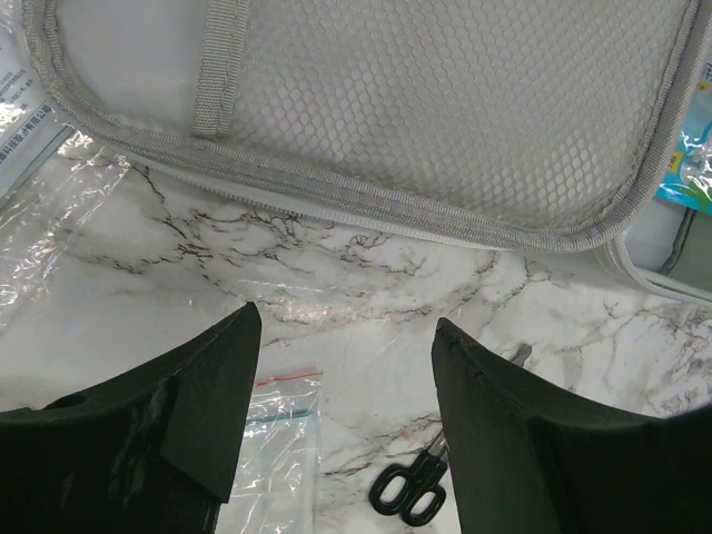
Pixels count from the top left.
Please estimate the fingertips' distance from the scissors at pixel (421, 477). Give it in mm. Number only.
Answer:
182
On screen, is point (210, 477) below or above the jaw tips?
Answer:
below
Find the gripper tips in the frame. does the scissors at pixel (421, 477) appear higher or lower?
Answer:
lower
